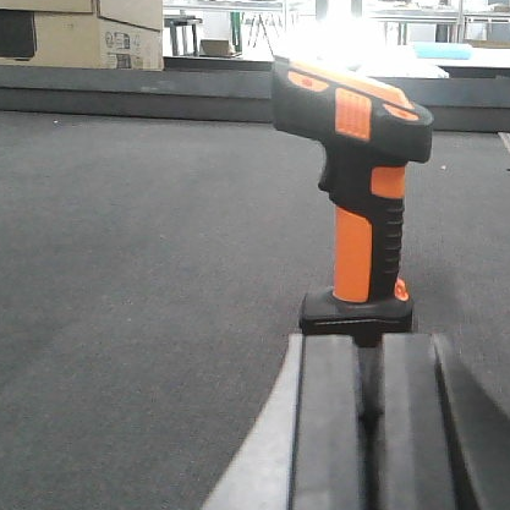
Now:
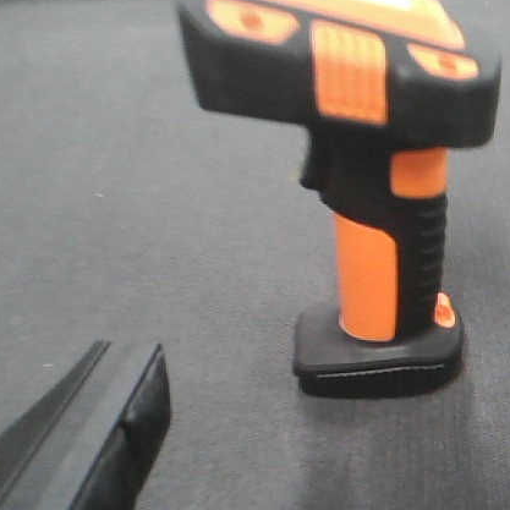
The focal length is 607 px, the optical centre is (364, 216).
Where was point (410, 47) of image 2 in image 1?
[384, 104]
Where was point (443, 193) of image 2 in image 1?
[401, 199]
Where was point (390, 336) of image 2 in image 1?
[365, 299]
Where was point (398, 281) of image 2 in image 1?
[371, 256]
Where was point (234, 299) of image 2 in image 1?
[258, 294]
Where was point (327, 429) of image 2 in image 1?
hidden
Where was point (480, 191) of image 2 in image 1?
[436, 250]
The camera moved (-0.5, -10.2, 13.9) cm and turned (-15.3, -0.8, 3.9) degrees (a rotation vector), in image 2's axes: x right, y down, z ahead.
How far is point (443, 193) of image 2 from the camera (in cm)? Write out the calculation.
In image 1: (401, 199)
Lens distortion: small
Without the rotation = (401, 199) rotated by (15.3, 0.8, -3.9) degrees = (404, 29)
Shift in y = 29 − 193 = -164 px
Pixels from centre = 29 − 216 = -187 px
Depth = (focal length × move down − pixels from centre × move ahead) ÷ shift = (607 × (-10.2) − (-187) × 13.9) ÷ (-164) = (-6191.4 − (-2599.3)) ÷ (-164) = -3592.1 ÷ (-164) = 21.9 cm
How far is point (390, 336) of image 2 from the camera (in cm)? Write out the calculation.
In image 1: (365, 299)
Lens distortion: small
Without the rotation = (365, 299) rotated by (15.3, 0.8, -3.9) degrees = (374, 136)
Shift in y = 136 − 336 = -200 px
Pixels from centre = 136 − 216 = -80 px
Depth = (focal length × move down − pixels from centre × move ahead) ÷ shift = (607 × (-10.2) − (-80) × 13.9) ÷ (-200) = (-6191.4 − (-1112)) ÷ (-200) = -5079.4 ÷ (-200) = 25.4 cm
